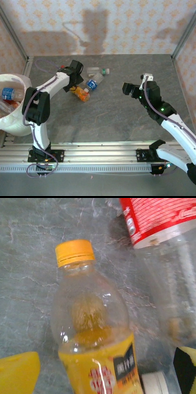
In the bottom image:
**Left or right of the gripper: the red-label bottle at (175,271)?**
right

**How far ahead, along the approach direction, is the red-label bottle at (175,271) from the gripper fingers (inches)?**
2.5

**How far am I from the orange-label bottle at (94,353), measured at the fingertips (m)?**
0.015

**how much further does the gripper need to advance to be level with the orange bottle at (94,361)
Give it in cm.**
0.7

